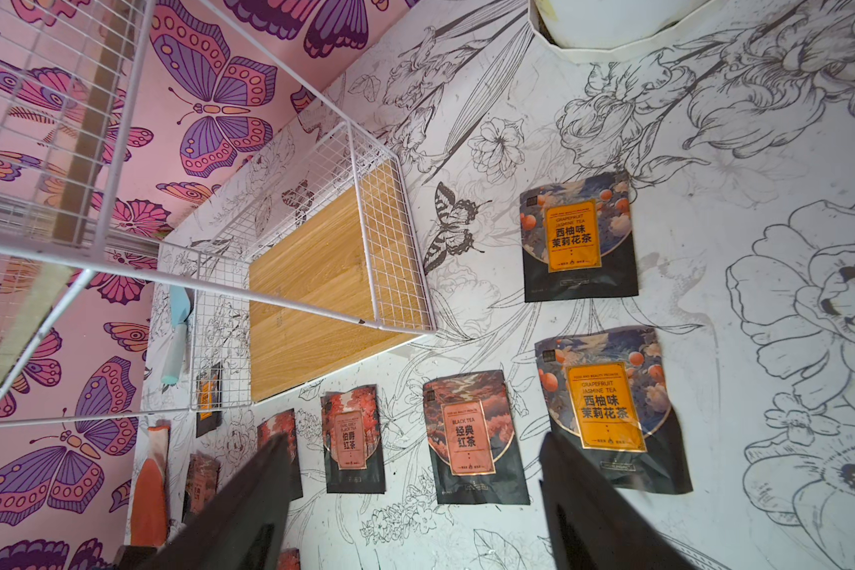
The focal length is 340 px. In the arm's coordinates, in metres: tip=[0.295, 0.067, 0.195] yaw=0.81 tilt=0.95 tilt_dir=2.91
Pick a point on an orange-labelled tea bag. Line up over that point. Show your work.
Orange-labelled tea bag: at (579, 241)
Going straight down, the gripper lands at: (567, 413)
Gap right in the image ≈ 0.023 m
Gap up in the image ≈ 0.113 m
Image right, in the arm's axes = (cos(yaw), sin(yaw)) = (cos(0.81), sin(0.81)) = (0.689, 0.724)
Image up, in the arm's axes = (-sin(yaw), cos(yaw)) = (-0.724, 0.689)
Move = gap right × image right + gap up × image up = 0.023 × (0.689, 0.724) + 0.113 × (-0.724, 0.689) = (-0.066, 0.095) m
New position = tip + move = (0.295, 0.067) + (-0.066, 0.095) = (0.229, 0.162) m
Length of the move = √((-0.066)² + 0.095²) = 0.116 m
Already lined up (within 0.02 m)? 0.116 ≥ 0.02, so no
